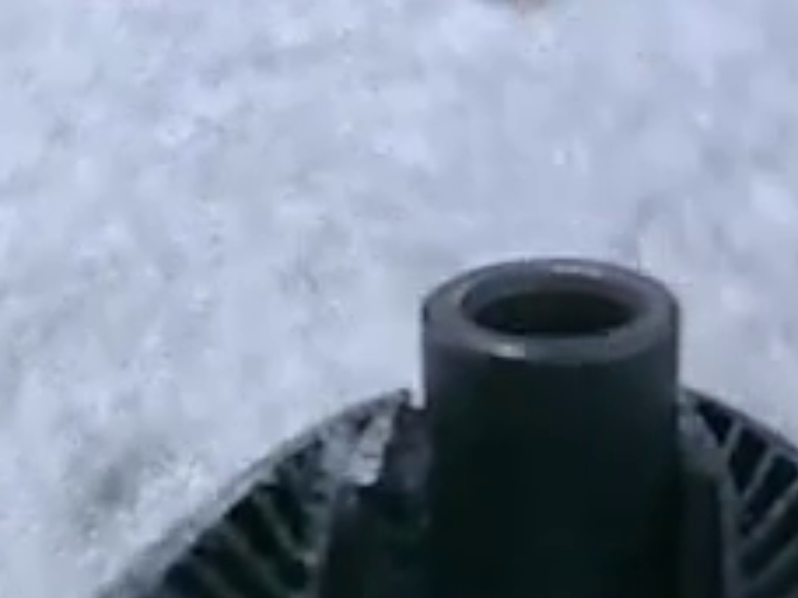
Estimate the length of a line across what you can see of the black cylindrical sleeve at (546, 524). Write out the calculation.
Actual span: about 1.9 cm
Edges: (425, 524), (687, 524)
Span in the image = 687 - 425 = 262 px
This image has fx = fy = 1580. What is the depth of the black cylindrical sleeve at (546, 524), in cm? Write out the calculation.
Distance from the camera = focal length * actual span / span in the image = 1580 * 1.9 / 262 = 11.5 cm
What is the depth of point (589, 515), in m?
0.111
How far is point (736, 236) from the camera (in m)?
0.303
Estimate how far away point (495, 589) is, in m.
0.113
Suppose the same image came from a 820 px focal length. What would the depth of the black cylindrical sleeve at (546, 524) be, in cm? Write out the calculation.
Distance from the camera = focal length * actual span / span in the image = 820 * 1.9 / 262 = 5.9 cm
